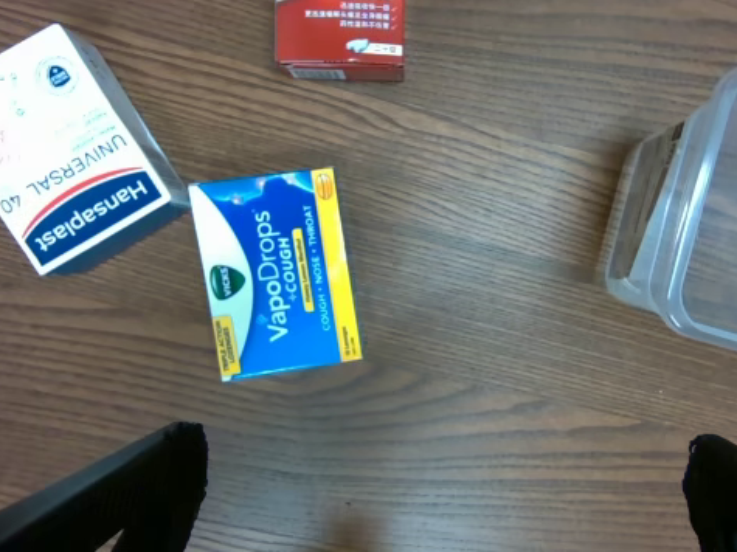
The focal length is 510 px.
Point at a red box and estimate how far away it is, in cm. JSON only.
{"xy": [340, 30], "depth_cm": 27.6}
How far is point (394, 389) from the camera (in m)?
0.321
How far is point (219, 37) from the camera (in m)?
0.300
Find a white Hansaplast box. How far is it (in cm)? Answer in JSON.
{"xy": [47, 132], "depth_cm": 25.9}
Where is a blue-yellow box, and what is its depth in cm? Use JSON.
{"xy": [267, 220], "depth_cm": 28.0}
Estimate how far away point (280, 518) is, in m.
0.318
